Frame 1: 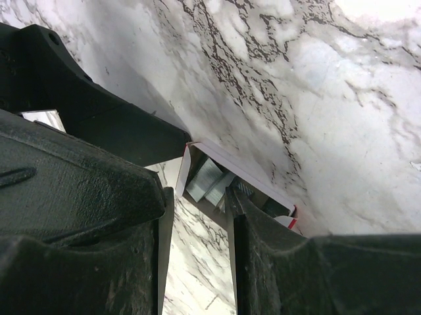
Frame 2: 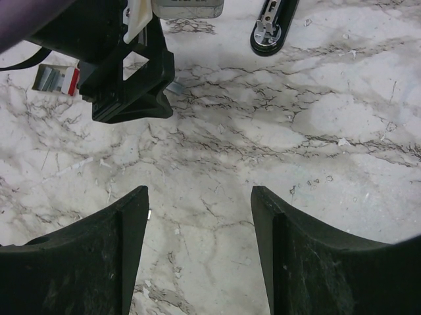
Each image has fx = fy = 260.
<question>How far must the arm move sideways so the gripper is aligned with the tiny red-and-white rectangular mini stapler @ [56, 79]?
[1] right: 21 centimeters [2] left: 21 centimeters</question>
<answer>2</answer>
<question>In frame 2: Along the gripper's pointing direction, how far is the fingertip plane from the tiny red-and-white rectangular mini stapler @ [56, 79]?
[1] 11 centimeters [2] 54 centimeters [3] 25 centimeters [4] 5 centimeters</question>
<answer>3</answer>
